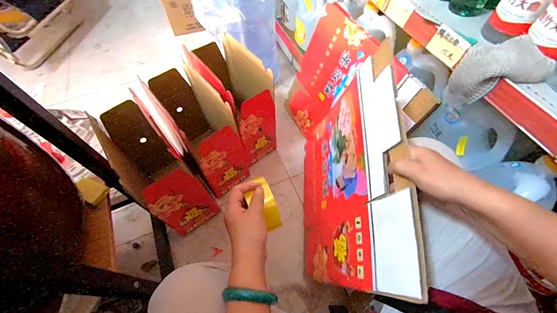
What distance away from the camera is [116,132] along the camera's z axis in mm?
758

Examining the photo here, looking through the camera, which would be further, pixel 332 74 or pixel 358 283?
pixel 332 74

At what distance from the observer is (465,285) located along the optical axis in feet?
1.209

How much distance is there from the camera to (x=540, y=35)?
43.5 centimetres

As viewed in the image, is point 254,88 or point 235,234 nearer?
point 235,234

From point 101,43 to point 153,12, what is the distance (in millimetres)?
567

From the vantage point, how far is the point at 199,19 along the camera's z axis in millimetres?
921

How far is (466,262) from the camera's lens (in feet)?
1.236

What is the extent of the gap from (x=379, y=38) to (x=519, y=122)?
454 mm

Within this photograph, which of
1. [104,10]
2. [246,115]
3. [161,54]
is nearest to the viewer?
[246,115]

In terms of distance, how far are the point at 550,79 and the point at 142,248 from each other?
1071 mm

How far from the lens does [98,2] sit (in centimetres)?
184.5

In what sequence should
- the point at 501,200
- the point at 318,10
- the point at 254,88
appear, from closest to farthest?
the point at 501,200, the point at 254,88, the point at 318,10

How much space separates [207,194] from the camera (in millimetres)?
794

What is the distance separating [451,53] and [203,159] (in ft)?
2.060

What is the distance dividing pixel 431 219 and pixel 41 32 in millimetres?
2044

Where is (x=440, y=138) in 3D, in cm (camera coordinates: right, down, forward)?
(40.5, -4.6, 62.8)

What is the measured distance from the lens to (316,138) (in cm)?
77.5

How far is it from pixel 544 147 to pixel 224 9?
90.6 cm

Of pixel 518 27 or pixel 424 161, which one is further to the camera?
pixel 518 27

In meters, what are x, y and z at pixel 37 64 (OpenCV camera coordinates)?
(-1.324, -0.505, 1.382)

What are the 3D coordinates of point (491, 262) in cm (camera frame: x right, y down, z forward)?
(31.0, 15.4, 36.7)

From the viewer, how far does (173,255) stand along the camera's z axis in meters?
0.771
